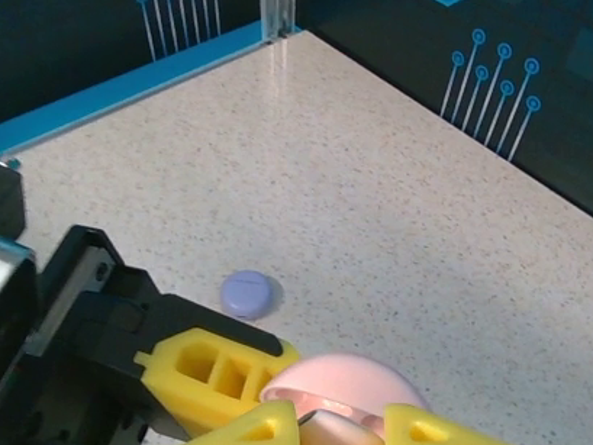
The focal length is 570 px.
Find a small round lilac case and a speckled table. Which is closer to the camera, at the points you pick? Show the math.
Small round lilac case: pixel (250, 292), depth ≈ 52.7 cm
Speckled table: pixel (448, 205), depth ≈ 64.6 cm
Compare the depths: 52.7 < 64.6
Closer to the camera: small round lilac case
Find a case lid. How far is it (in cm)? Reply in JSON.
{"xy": [354, 380], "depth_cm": 13.7}
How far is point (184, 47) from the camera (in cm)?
82.3
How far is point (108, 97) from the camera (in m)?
0.74
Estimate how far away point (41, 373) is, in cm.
14.4
